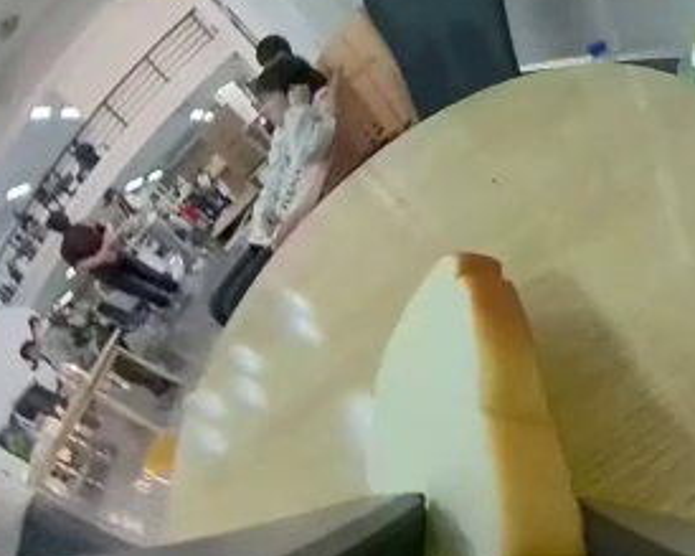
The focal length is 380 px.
How far does the camera sit from pixel (191, 321), in metres? Number only. 4.29
How far is pixel (262, 206) beyond pixel (414, 211) as seen from the camera, in metres? Number only. 1.27
What depth would a depth sensor at the camera report for pixel (582, 128), in metres? Number only. 0.24
How much more distant from the viewpoint is pixel (295, 72) than pixel (518, 110), in metres? Number only. 1.18
What's the camera's distance to pixel (280, 171), in metres? Number only. 1.63
